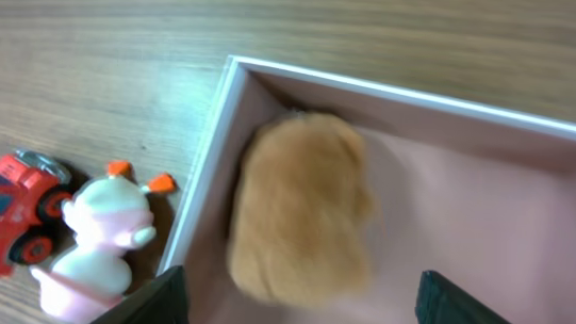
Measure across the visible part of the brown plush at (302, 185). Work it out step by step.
Real span ≈ 9.9 cm
Edge pixels: (297, 305), (306, 114)
Span in pixels = sqrt((306 - 297)^2 + (305 - 114)^2) = 191 px
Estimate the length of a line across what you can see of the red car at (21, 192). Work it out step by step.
Real span ≈ 9.3 cm
Edge pixels: (21, 150), (21, 263)
Span in pixels = 263 - 150 = 113 px
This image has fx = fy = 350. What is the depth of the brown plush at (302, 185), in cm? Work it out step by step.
Distance from the camera = focal length * real span / span in pixels = 350 * 9.9 / 191 = 18.1 cm
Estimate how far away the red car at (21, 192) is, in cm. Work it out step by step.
Distance from the camera = focal length * real span / span in pixels = 350 * 9.3 / 113 = 28.8 cm
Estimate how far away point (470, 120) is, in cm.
16.3
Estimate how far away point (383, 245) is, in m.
0.24
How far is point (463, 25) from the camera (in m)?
0.25
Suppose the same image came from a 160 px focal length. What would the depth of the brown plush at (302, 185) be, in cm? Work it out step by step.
Distance from the camera = focal length * real span / span in pixels = 160 * 9.9 / 191 = 8.3 cm
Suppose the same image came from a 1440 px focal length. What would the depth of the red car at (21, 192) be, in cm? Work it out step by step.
Distance from the camera = focal length * real span / span in pixels = 1440 * 9.3 / 113 = 118.5 cm
